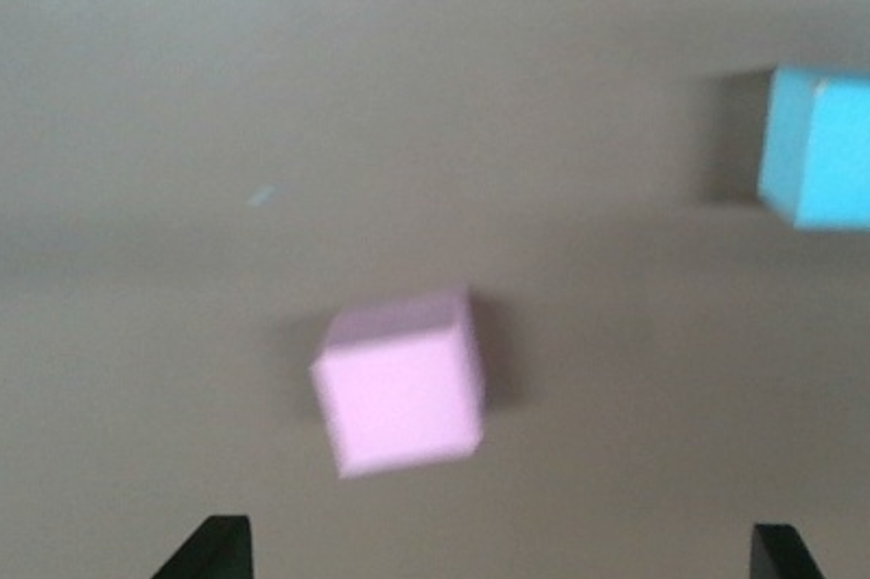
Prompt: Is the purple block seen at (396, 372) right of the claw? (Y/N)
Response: N

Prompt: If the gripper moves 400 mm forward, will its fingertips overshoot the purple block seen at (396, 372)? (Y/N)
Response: Y

